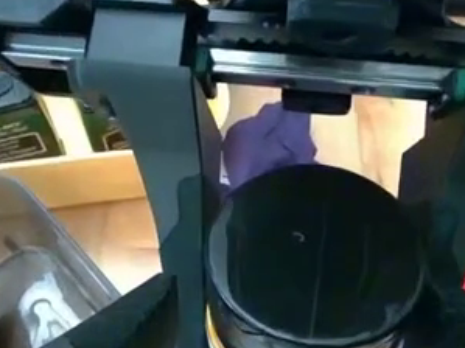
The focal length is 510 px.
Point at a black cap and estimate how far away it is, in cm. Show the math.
Position in the image: (314, 244)
Endpoints: (213, 226), (420, 285)
Span in the image = √((420 − 213)² + (285 − 226)²) = 215 px
Real span ≈ 4.3 cm
Distance from the camera = focal length × real span / span in the image = 510 × 4.3 / 215 = 10.2 cm
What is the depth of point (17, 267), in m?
0.34
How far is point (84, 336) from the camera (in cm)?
7.5
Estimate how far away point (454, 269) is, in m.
0.12
